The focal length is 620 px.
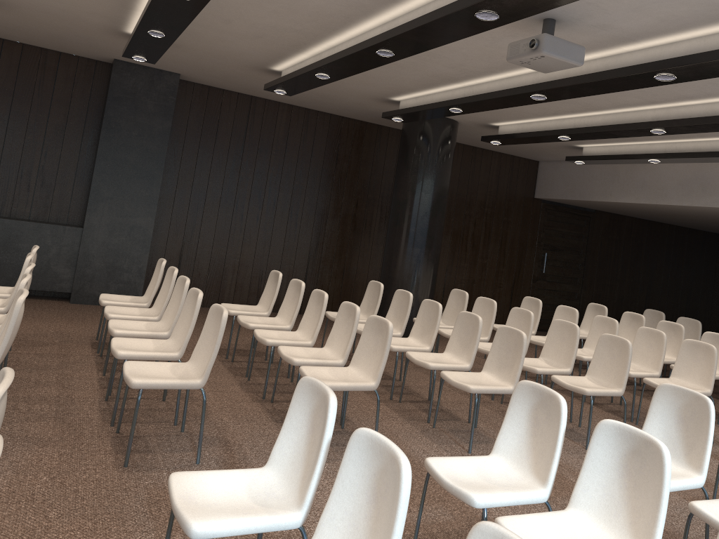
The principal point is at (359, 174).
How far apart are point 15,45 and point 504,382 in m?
7.02

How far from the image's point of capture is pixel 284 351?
489 cm

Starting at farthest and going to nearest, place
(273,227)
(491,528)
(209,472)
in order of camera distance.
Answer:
(273,227)
(209,472)
(491,528)

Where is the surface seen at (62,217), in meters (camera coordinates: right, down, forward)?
(-3.87, 0.57, 8.02)

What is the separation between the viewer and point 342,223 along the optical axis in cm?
978

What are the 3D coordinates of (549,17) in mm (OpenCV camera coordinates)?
(1308, -1079, 4239)

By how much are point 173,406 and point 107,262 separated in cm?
383

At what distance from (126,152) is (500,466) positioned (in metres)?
6.39

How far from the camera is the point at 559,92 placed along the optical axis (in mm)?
5316

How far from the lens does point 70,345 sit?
582cm

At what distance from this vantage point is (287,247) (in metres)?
9.37

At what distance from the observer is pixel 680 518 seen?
13.0ft

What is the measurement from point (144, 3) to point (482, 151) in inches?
276

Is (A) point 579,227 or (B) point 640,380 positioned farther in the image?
(A) point 579,227

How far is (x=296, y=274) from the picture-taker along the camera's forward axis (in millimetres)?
9438

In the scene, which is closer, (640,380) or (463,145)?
(640,380)

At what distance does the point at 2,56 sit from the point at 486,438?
23.4 ft

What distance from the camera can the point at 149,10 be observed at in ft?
15.4

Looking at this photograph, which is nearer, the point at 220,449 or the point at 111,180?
the point at 220,449

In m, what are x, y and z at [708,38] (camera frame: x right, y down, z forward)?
(2.33, -0.91, 4.11)

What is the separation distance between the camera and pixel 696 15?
3.83m

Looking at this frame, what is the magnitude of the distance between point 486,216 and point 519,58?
7.05 metres

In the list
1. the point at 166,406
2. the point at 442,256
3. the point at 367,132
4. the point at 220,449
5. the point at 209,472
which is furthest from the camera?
the point at 442,256
